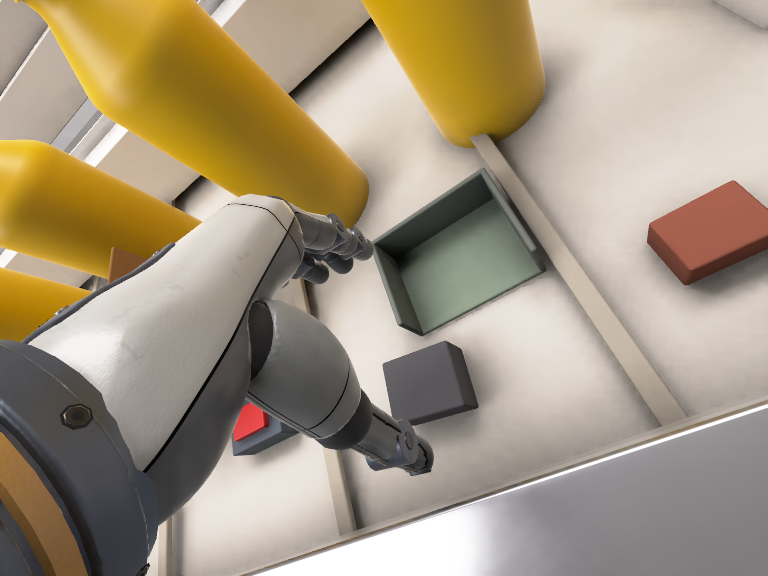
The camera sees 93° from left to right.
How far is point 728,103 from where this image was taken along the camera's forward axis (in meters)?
0.261

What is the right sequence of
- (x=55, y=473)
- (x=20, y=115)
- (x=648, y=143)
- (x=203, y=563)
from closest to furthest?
(x=55, y=473) → (x=648, y=143) → (x=203, y=563) → (x=20, y=115)

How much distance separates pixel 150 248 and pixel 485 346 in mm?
369

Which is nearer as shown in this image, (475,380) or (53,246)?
(475,380)

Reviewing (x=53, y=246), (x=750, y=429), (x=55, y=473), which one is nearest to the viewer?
(x=55, y=473)

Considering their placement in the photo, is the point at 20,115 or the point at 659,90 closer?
the point at 659,90

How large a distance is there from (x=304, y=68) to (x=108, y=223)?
1.161 feet

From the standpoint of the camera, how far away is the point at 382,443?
0.440 feet

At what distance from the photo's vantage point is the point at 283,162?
32.9cm

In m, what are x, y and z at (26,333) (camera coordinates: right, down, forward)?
(-0.439, 0.056, 0.447)

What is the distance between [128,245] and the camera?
15.24 inches

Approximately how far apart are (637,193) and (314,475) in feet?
1.192

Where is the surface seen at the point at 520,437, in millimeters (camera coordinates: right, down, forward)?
(99, 108, 263)

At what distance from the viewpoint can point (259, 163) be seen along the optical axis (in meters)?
0.318

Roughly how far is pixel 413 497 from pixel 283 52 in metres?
0.576

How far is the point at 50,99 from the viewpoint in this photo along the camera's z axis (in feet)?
1.978

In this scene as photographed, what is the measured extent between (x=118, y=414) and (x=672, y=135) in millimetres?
364

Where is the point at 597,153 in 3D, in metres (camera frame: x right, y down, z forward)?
(0.176, -0.111, 0.300)

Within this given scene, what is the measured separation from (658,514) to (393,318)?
0.263m

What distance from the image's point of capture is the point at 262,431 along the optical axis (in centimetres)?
35.8

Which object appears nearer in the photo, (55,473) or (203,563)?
(55,473)

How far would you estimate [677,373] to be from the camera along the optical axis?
22.9cm

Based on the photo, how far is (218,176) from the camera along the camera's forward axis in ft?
1.059
